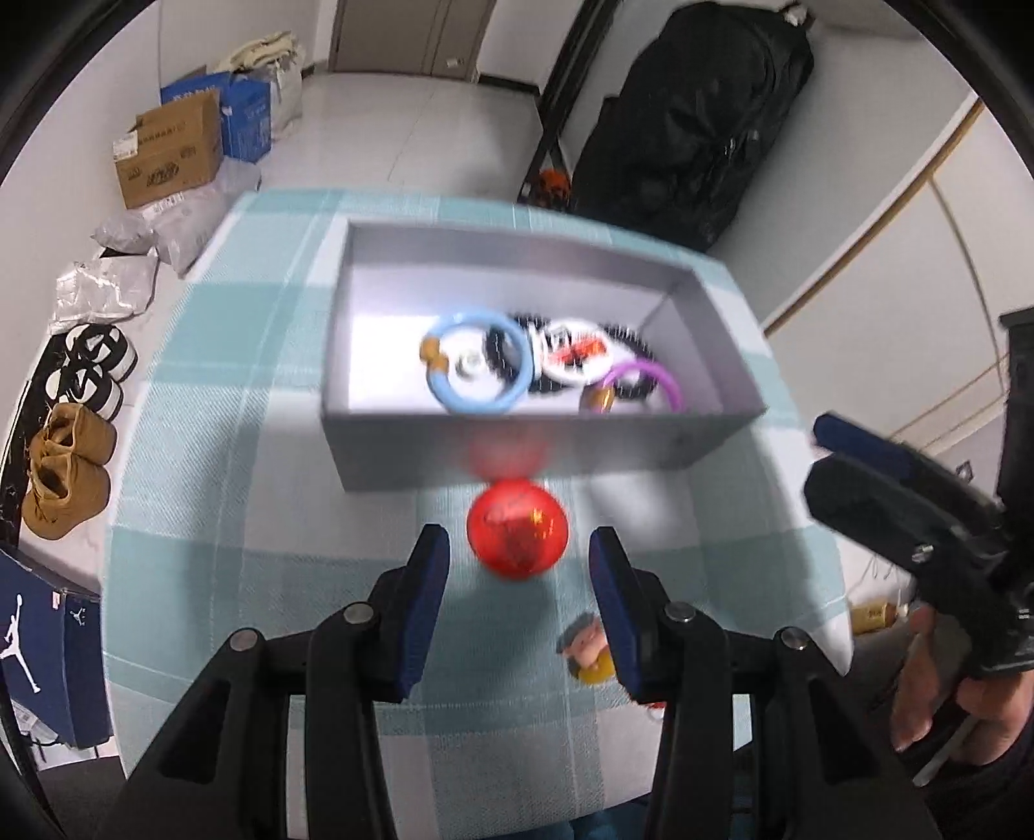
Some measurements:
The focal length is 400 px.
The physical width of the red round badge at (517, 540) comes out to 0.04 m.
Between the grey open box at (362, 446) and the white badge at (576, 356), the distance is 0.12 m.
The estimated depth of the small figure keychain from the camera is 0.14 m.
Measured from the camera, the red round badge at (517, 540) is 0.16 m away.
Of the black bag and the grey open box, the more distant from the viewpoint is the black bag.
